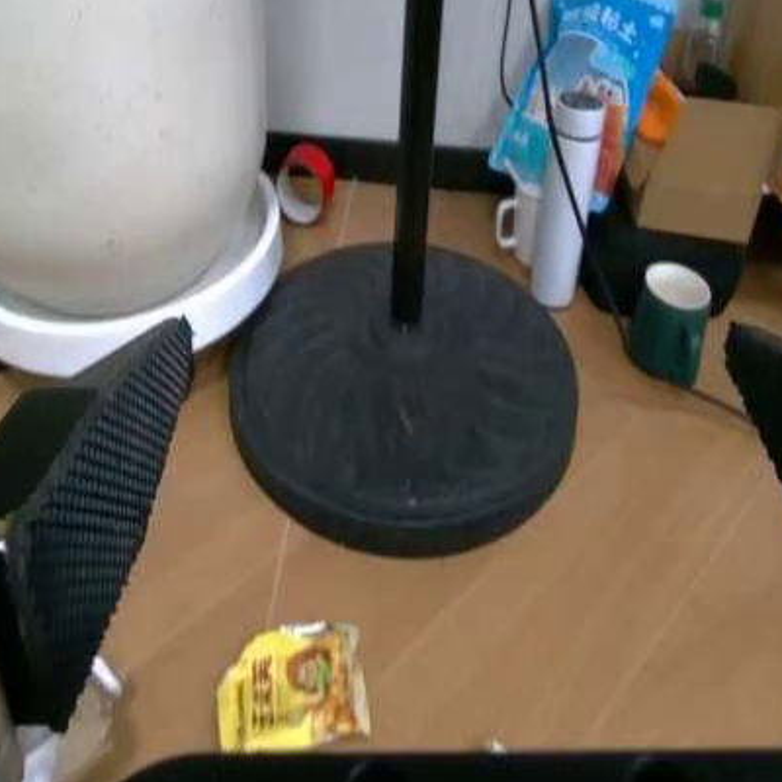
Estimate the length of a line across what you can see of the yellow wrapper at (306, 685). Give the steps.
Actual span ≈ 12.7 cm
Opposite edges: (215, 695), (365, 680)
Apparent span = sqrt((365 - 215)^2 + (695 - 680)^2) = 151 px
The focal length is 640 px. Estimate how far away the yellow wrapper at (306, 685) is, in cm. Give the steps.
Depth = focal length * actual span / apparent span = 640 * 12.7 / 151 = 53.8 cm
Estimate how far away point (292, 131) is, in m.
1.148
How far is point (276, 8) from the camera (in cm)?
106.0
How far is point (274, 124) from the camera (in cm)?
114.8
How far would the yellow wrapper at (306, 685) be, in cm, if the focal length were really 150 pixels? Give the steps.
Depth = focal length * actual span / apparent span = 150 * 12.7 / 151 = 12.6 cm
